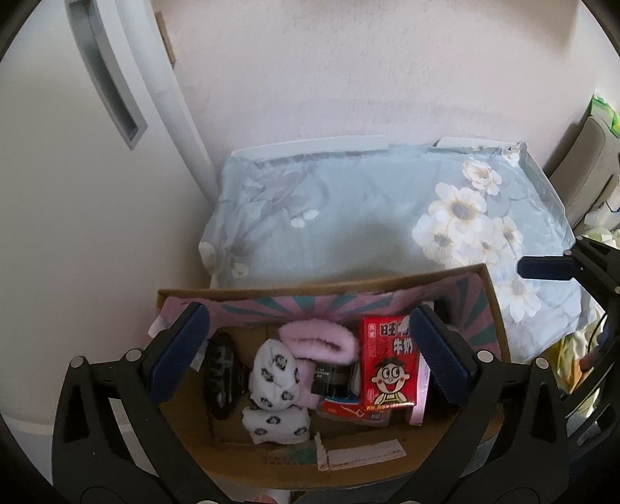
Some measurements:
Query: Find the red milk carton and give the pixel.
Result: (390, 368)
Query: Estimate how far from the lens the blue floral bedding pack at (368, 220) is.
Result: 34.2 cm.
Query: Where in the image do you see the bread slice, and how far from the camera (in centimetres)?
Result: I can't find the bread slice in this picture.
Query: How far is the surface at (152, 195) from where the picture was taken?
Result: 25.8 cm.
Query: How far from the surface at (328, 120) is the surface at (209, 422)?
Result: 46.5 cm.
